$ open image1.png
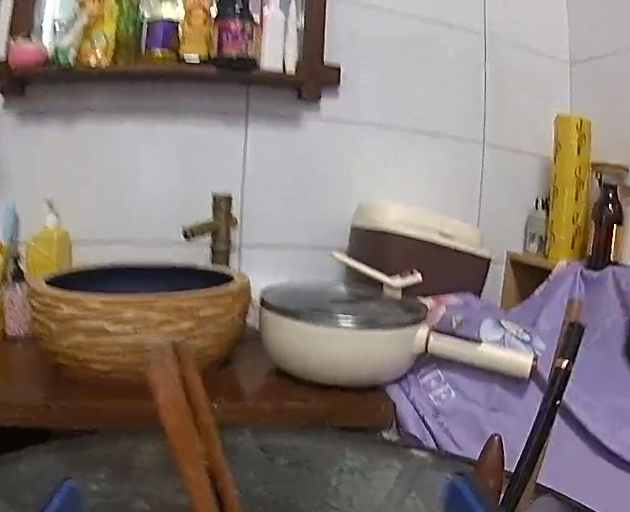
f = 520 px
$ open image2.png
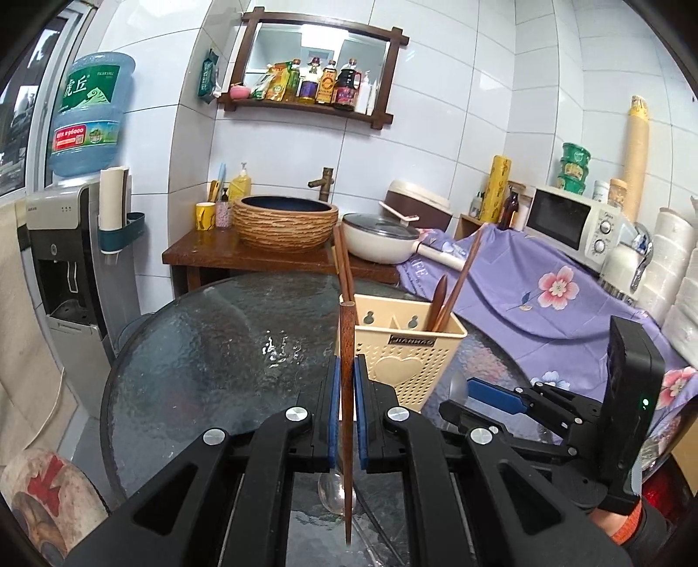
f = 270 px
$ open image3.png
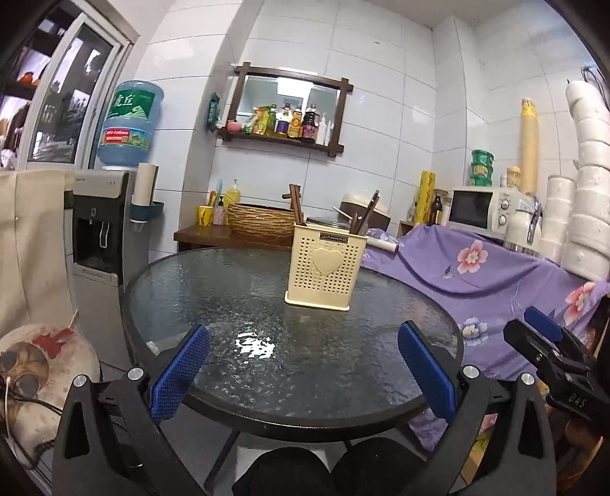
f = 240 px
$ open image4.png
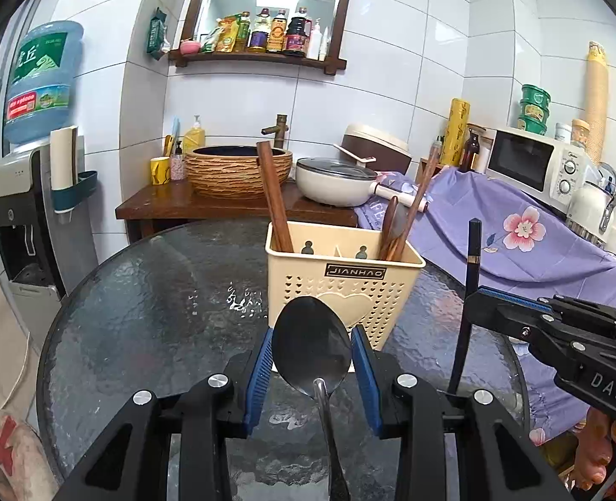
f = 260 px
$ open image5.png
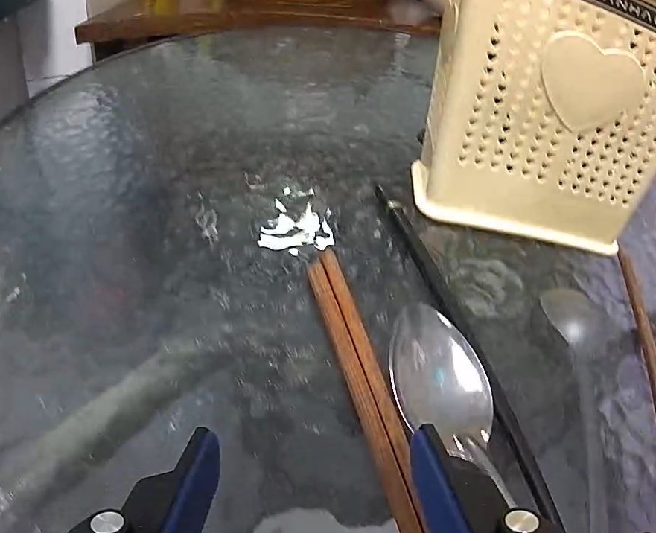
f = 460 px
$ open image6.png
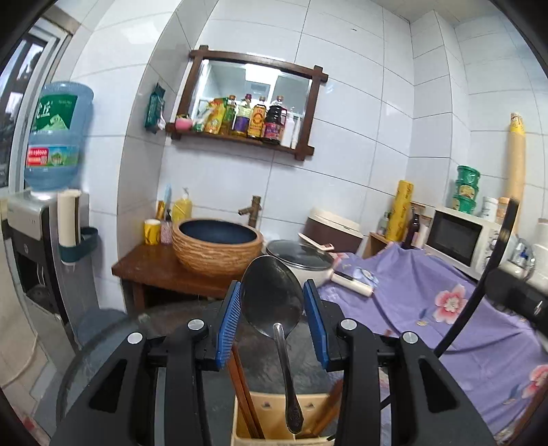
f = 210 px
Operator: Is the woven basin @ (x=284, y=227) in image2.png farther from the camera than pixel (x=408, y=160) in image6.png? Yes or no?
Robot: no
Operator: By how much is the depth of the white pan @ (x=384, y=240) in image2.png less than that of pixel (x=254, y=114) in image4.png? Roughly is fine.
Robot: 19 cm
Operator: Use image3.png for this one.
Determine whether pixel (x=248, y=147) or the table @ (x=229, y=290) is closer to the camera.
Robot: the table @ (x=229, y=290)
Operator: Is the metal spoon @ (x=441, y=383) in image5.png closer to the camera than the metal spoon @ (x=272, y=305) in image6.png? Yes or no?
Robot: no
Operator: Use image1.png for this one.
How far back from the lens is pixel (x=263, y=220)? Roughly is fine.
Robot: roughly 115 cm
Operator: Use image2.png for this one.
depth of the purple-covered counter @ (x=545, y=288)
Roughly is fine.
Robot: roughly 74 cm
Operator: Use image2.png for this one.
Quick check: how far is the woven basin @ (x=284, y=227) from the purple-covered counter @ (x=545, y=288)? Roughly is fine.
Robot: roughly 90 cm
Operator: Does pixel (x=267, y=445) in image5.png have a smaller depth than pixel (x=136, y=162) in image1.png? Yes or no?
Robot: yes
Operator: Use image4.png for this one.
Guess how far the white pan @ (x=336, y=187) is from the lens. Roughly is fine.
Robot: roughly 78 cm
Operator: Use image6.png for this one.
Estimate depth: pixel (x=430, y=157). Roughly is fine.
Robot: roughly 95 cm
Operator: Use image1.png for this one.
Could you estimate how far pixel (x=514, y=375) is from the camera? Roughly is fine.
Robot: roughly 73 cm
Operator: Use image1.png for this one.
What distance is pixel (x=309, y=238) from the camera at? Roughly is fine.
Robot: roughly 118 cm
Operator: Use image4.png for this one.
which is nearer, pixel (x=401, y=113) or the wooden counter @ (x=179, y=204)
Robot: the wooden counter @ (x=179, y=204)
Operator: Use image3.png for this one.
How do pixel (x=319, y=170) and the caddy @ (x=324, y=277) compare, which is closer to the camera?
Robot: the caddy @ (x=324, y=277)
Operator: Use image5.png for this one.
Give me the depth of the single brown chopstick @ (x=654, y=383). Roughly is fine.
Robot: roughly 17 cm
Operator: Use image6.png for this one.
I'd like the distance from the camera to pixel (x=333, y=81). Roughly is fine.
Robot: roughly 96 cm
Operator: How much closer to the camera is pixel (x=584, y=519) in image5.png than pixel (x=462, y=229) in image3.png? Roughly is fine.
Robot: 90 cm
